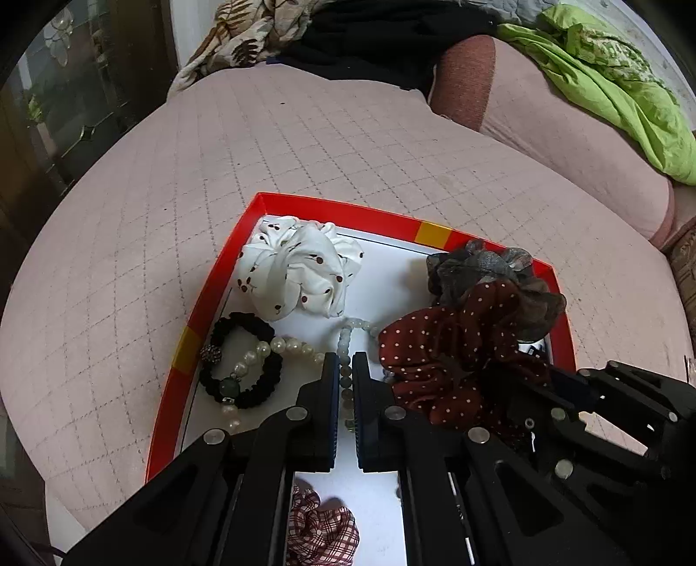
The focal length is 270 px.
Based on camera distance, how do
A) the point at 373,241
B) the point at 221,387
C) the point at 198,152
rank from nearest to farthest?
1. the point at 221,387
2. the point at 373,241
3. the point at 198,152

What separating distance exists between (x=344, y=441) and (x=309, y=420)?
0.07 m

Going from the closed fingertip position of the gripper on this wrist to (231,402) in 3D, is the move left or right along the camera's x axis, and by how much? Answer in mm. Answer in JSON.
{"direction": "left", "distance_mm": 65}

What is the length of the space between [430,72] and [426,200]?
0.40 metres

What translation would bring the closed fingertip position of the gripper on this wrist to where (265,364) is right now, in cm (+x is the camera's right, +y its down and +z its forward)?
(-4.6, 0.7, 1.5)

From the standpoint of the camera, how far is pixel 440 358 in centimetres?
13.3

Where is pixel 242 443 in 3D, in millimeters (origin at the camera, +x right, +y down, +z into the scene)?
(-32, 47, 68)

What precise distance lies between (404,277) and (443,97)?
0.45m

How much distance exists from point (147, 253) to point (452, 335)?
0.809ft

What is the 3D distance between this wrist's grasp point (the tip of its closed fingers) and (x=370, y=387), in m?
0.04

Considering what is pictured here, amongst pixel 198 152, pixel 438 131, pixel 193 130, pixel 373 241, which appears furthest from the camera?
pixel 438 131

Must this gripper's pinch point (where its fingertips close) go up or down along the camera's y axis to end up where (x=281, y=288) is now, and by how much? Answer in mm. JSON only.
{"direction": "up", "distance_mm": 36}

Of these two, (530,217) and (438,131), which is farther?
(438,131)

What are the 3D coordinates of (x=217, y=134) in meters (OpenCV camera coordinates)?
(-0.175, -0.213, 0.288)

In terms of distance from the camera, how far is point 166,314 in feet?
0.54

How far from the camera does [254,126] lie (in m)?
0.30

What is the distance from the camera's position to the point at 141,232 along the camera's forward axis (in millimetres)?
201

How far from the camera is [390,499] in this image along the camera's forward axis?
117 millimetres

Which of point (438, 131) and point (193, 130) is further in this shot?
point (438, 131)

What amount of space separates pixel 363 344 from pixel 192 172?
0.26 metres

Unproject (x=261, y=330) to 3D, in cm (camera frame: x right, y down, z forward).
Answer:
(-5.2, 2.4, 15.8)

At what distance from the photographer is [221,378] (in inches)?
5.55

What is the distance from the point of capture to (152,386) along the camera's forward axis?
0.14 meters

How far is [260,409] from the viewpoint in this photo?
0.14 meters

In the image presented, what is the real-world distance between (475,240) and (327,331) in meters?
0.13

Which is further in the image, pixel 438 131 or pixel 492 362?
pixel 438 131

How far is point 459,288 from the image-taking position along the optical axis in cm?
13.9
